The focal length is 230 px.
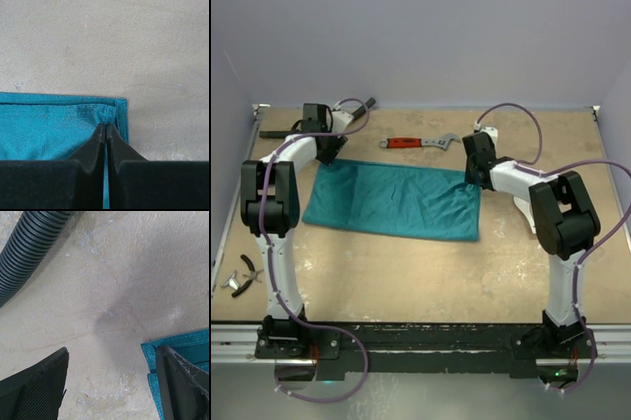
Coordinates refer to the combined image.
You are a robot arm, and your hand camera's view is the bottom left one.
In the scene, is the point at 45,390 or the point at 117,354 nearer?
the point at 45,390

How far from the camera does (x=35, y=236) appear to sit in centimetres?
14.8

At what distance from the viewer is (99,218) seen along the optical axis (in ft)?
0.484

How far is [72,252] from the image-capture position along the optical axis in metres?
0.166

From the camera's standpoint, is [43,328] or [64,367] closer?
[64,367]

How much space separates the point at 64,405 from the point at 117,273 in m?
0.137

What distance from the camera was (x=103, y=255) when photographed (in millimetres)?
153

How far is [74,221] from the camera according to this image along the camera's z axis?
0.519ft

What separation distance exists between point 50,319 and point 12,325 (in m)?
0.050

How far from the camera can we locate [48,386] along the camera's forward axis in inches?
4.33

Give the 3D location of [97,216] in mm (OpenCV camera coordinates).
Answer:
(-5, -65, 148)

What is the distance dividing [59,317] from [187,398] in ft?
0.416

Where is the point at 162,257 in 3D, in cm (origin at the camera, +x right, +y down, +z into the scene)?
(3.5, -3.5, 13.3)

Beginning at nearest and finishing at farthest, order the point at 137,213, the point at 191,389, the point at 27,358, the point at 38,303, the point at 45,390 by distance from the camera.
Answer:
the point at 191,389 < the point at 45,390 < the point at 137,213 < the point at 38,303 < the point at 27,358

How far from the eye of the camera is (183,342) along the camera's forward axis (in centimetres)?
13.9

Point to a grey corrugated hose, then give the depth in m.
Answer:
(14,257), 0.159 m

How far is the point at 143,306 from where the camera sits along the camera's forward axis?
14.8cm

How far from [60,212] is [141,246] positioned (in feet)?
0.178
